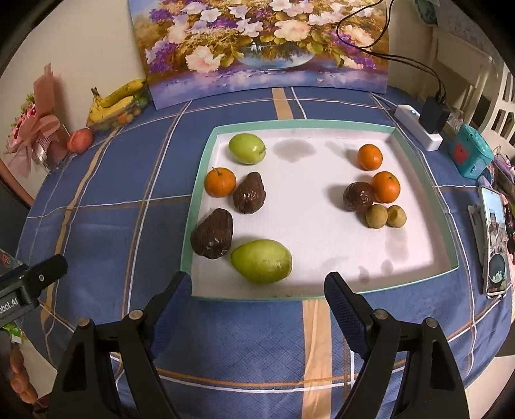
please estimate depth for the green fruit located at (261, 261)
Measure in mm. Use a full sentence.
The green fruit located at (261, 261) sits 156 mm from the camera.
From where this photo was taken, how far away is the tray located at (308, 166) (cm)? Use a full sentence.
The camera sees the tray located at (308, 166) at a depth of 24.1 cm.
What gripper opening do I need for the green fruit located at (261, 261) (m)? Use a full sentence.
The real width of the green fruit located at (261, 261) is roughly 0.037 m.
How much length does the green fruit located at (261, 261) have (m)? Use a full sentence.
The span of the green fruit located at (261, 261) along its longest direction is 0.052 m.
